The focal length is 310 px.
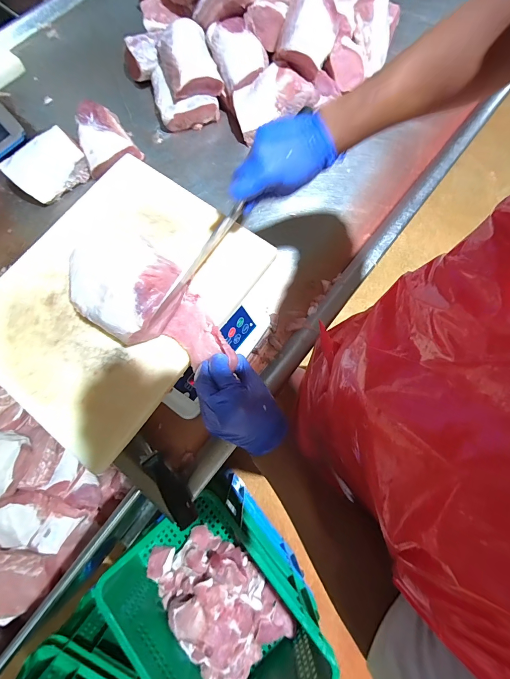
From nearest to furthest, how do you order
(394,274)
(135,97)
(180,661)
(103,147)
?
(103,147) → (135,97) → (180,661) → (394,274)

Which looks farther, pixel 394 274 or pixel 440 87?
pixel 394 274

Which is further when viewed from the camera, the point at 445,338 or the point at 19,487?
the point at 19,487

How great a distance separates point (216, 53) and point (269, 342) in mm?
673

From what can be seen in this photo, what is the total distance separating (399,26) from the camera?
861 mm

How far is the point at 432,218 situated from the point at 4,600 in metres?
2.18

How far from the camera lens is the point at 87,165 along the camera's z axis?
66.4 cm

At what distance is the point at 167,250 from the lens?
44.7 cm

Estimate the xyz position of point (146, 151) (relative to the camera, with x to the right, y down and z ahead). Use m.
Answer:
(-0.256, -0.444, 0.700)

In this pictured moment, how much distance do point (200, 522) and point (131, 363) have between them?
0.85 meters

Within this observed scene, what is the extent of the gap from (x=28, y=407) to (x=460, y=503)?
0.47 metres

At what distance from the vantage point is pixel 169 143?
28.41 inches

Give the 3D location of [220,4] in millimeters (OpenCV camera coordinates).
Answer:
(-78, -758, 652)

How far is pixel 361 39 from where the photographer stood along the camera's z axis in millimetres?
690

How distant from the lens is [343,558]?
33.6cm

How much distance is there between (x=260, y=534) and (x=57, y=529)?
57.1 cm

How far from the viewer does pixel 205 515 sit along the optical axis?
3.526ft

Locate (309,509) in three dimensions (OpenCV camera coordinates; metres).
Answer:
(0.059, 0.186, 0.360)

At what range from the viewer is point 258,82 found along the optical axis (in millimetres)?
679

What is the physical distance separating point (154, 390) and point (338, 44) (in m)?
0.86

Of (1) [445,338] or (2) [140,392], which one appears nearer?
(1) [445,338]

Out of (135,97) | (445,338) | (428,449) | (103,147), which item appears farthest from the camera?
(135,97)

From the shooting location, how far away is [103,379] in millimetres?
414
